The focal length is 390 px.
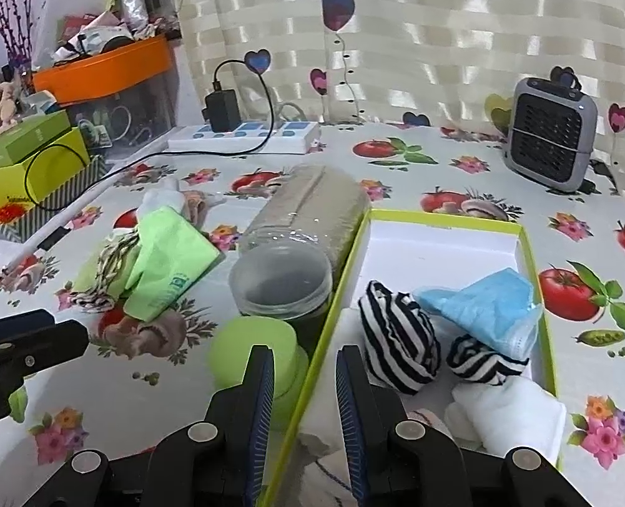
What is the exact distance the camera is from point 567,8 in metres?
0.379

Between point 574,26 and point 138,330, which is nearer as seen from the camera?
point 138,330

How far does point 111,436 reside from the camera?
0.224 meters

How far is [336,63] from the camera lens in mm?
573

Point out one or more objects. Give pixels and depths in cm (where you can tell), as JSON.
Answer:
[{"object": "table", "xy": [610, 373], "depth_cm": 21.7}, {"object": "green lid", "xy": [241, 335], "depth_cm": 21.7}, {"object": "clear jar", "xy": [282, 283]}, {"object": "blue mask", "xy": [485, 308], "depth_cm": 20.8}, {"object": "green-rimmed tray", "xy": [439, 251], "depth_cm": 34.6}]

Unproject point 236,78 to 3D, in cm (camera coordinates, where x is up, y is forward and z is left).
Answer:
(31.7, 63.5, 13.4)

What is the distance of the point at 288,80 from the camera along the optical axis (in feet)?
2.070

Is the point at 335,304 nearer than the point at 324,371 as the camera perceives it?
No

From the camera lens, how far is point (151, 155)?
0.635m

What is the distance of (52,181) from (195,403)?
1.678 ft

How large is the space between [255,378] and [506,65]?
1.929 ft

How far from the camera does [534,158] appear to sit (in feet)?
1.401

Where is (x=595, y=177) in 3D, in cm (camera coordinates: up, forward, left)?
(11.6, 45.3, -42.4)

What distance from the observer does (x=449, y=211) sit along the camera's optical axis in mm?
402

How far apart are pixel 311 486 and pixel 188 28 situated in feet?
2.431

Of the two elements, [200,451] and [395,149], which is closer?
[200,451]

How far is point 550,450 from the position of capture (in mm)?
151
